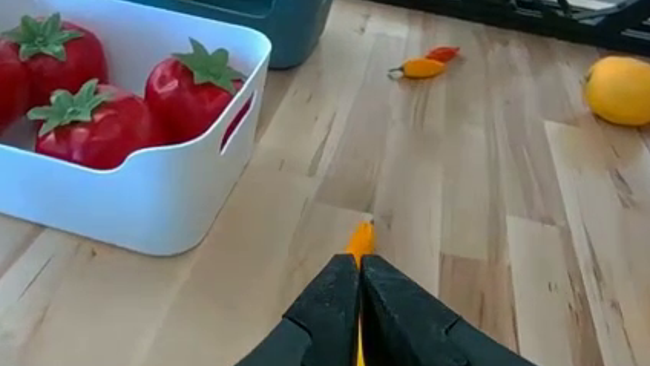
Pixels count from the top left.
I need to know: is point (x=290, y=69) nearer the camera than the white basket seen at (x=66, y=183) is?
Nope

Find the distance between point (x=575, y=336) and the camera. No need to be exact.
Measured from the camera, point (x=575, y=336) is 268mm away.

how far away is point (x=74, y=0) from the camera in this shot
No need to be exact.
The distance from the camera to point (x=74, y=0) is 321mm.

